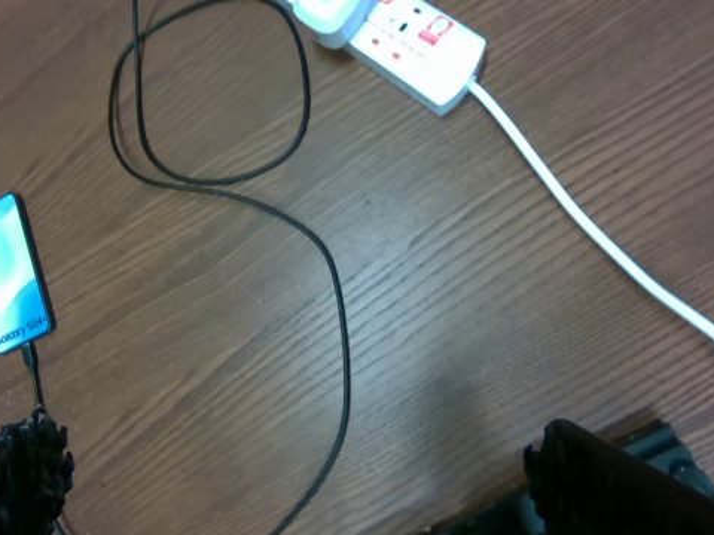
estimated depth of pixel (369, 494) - 39.0 centimeters
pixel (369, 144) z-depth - 42.0 centimeters
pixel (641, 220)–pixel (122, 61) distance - 49.4 centimeters
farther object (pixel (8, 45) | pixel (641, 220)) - pixel (8, 45)
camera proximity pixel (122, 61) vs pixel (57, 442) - pixel (57, 442)
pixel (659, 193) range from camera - 37.8 centimeters
